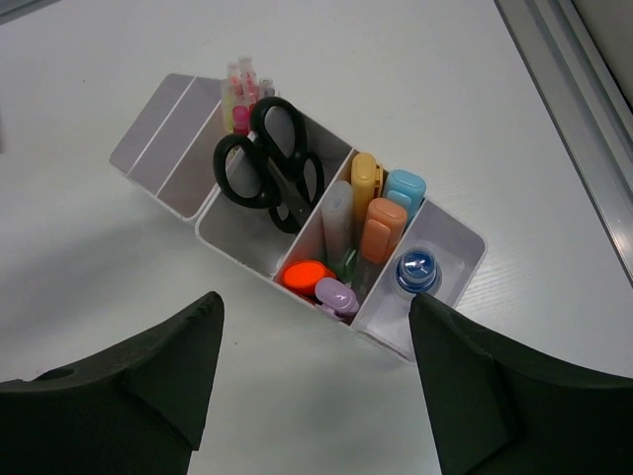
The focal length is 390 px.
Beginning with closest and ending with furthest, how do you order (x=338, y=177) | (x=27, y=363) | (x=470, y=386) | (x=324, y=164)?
(x=470, y=386)
(x=338, y=177)
(x=324, y=164)
(x=27, y=363)

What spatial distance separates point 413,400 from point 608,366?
0.14 meters

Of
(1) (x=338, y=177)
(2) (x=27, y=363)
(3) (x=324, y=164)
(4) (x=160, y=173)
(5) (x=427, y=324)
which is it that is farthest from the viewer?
(2) (x=27, y=363)

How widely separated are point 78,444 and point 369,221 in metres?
0.18

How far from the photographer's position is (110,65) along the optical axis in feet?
1.41

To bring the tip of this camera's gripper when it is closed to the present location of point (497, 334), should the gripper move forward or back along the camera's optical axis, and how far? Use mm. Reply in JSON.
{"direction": "back", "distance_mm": 50}

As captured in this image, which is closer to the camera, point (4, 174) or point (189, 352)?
point (189, 352)

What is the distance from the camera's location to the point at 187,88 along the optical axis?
0.29 m

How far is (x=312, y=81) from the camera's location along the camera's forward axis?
37.5 cm

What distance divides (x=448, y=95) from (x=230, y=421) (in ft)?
1.10

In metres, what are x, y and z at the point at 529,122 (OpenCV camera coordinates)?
(0.176, -0.099, 0.325)

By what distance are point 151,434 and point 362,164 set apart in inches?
6.69

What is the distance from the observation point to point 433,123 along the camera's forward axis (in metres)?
0.34

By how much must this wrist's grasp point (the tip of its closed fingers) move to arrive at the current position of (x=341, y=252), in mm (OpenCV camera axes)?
(16, -15, 117)

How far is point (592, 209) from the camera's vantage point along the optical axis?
300 mm

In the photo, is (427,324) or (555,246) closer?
(427,324)

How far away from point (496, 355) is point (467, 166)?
27.2 centimetres

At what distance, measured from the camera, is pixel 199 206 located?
0.27 meters

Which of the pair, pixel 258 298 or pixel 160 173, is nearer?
pixel 160 173

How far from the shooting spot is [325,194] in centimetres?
22.1

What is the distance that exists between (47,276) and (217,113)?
26.9cm

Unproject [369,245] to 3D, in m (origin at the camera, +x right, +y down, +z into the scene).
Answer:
(0.029, 0.003, 0.233)

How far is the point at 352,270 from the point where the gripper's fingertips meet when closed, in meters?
0.14

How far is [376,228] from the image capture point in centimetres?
21.7

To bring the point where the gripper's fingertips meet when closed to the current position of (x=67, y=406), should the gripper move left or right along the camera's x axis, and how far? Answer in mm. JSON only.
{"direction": "left", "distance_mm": 35}

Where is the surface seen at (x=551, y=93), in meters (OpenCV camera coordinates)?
(0.200, -0.127, 0.334)

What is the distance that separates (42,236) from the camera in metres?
0.40
